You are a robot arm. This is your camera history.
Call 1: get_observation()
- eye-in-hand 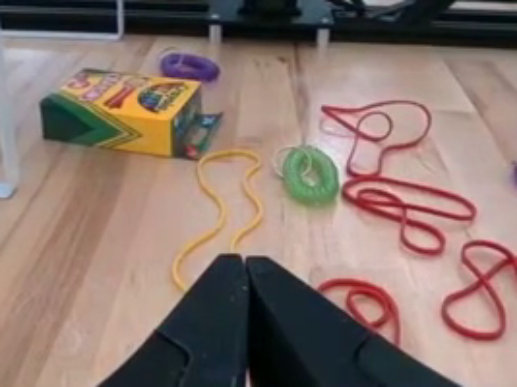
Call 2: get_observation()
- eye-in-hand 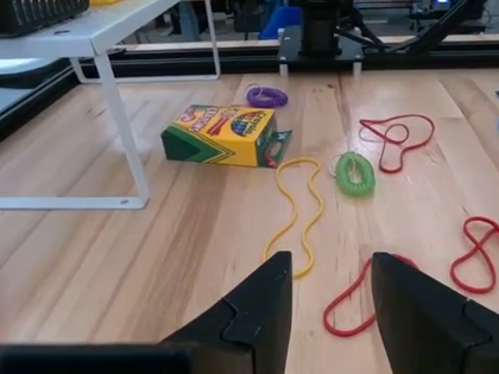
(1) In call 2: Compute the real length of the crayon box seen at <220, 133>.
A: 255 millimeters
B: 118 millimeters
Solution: B: 118 millimeters
